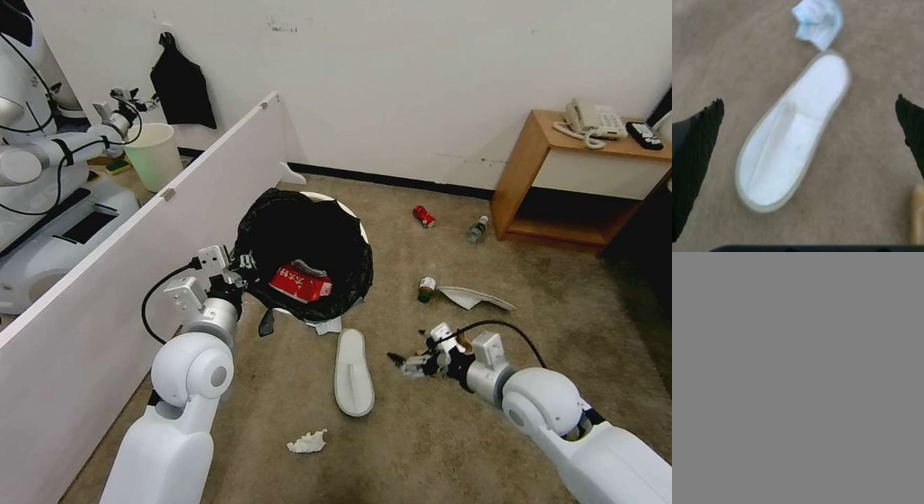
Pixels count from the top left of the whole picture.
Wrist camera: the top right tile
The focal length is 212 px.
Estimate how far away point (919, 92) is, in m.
0.438
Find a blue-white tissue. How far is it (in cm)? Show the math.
Pixel: (818, 19)
Endpoints: (796, 5), (838, 33)
Span in the image = √((838 − 796)² + (33 − 5)²) = 50 px
True span ≈ 11.4 cm
Distance = focal length × true span / span in the image = 212 × 11.4 / 50 = 48.3 cm
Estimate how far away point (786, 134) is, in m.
0.385
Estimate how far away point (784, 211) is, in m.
0.365
